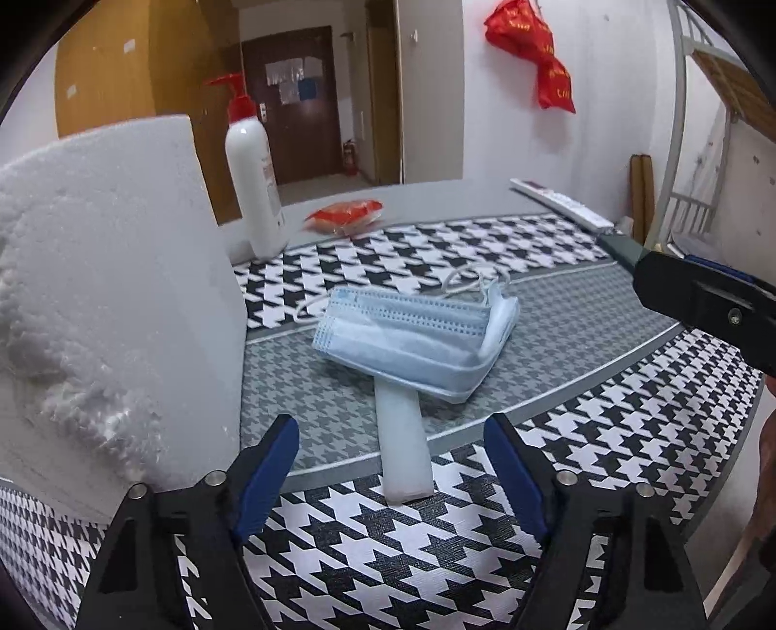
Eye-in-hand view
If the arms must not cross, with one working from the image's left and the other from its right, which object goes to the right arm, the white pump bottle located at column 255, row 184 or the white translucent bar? The white translucent bar.
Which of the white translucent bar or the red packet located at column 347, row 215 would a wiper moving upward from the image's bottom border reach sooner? The white translucent bar.
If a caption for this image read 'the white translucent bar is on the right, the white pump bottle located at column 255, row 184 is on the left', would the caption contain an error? No.
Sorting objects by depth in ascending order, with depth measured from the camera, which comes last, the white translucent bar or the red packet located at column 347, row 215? The red packet.
